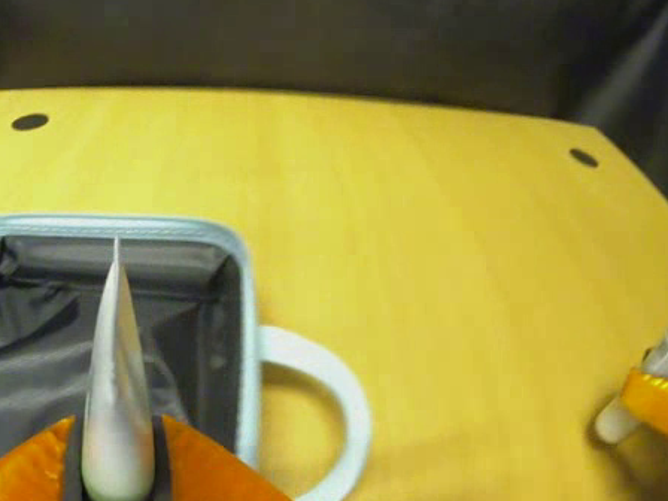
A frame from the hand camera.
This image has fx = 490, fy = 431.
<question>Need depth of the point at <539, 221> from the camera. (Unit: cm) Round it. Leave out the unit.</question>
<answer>55</answer>
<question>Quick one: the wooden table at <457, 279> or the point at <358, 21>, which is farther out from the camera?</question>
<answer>point at <358, 21></answer>
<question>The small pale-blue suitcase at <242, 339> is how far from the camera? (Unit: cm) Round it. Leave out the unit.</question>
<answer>26</answer>
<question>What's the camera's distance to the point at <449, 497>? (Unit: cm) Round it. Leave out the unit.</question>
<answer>28</answer>
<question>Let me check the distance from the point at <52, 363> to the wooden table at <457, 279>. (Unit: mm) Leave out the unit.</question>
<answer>349</answer>
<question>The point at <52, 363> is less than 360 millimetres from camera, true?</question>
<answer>Yes</answer>
